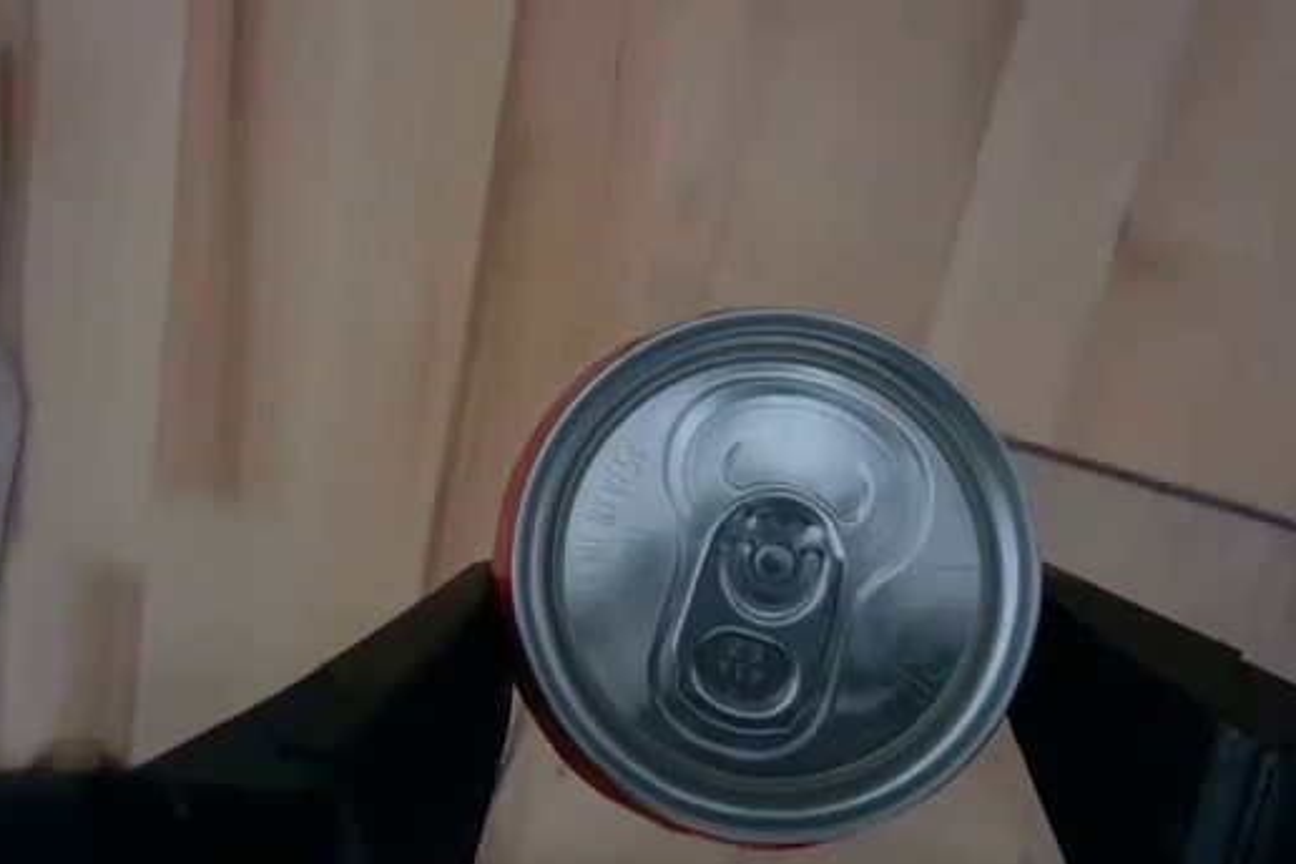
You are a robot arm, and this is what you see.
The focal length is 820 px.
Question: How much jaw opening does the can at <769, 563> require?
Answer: 5.6 cm.

